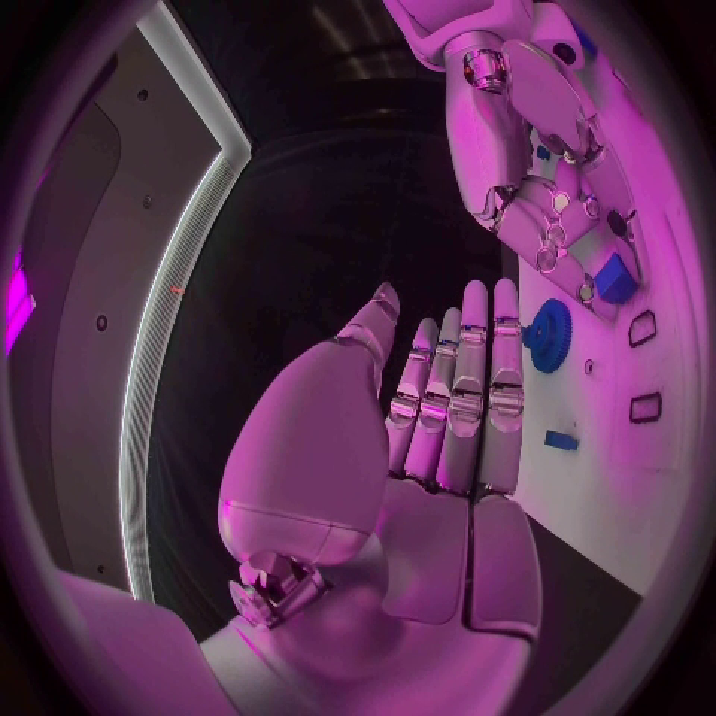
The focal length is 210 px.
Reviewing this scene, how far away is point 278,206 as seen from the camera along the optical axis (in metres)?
0.903

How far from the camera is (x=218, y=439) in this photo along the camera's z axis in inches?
28.73

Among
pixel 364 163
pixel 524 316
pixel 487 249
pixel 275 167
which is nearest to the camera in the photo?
pixel 524 316

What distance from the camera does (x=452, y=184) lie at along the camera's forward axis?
651 mm

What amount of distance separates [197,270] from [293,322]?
3.078 feet

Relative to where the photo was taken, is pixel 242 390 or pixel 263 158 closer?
pixel 242 390

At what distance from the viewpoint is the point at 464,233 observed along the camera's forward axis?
613 mm

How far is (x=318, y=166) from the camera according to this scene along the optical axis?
87.5 cm

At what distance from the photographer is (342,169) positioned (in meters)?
0.818

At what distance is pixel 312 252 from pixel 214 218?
3.330 ft

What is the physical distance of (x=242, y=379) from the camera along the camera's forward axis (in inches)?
29.52

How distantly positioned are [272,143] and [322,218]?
1.012m

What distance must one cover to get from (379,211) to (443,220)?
0.247m

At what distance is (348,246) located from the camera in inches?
28.63

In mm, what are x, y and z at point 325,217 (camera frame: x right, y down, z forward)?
(-158, -485, 787)

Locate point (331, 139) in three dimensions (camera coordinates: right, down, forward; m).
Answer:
(-0.176, -0.994, 0.894)
